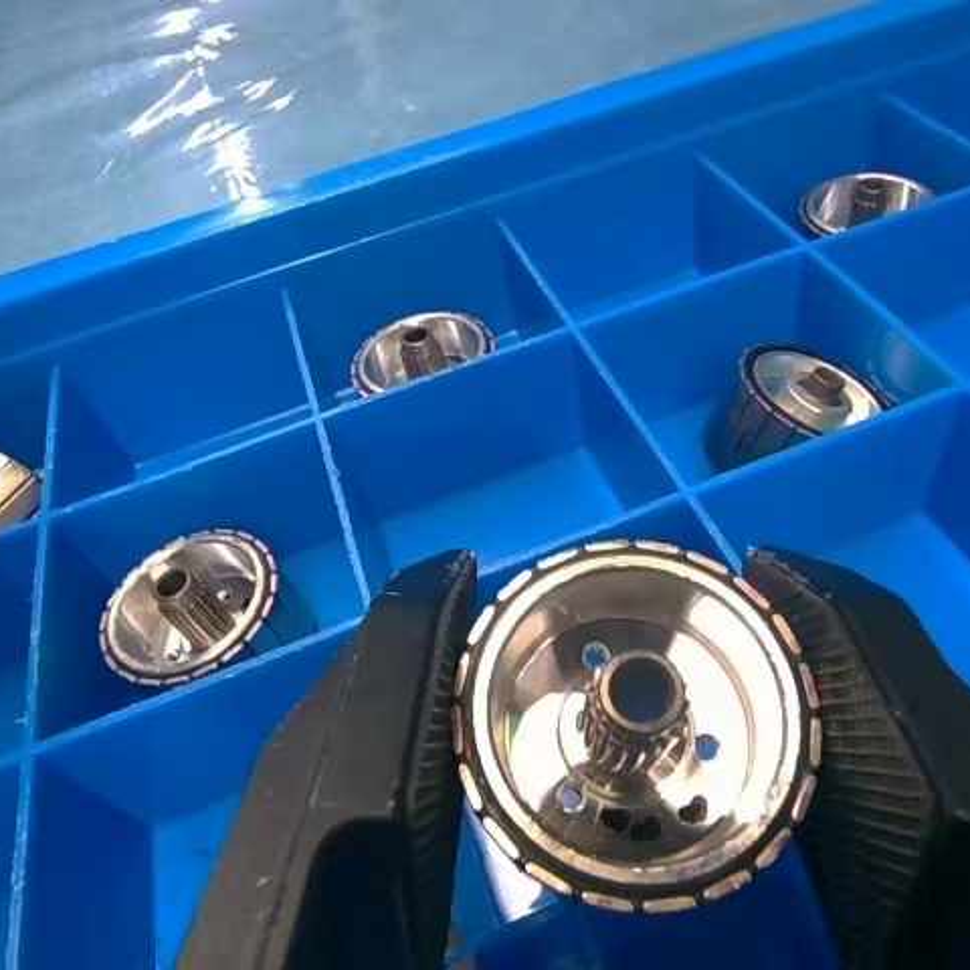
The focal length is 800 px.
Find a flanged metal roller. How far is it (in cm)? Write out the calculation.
Pixel: (637, 732)
Opposite edges: (637, 542), (637, 910)
Size in pixels = 910 - 542 = 368 px
True size ~ 3.6 cm
Depth = focal length * true size / size in pixels = 800 * 3.6 / 368 = 7.8 cm
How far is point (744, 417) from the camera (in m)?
0.16
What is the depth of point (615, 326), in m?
0.17
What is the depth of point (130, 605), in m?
0.15
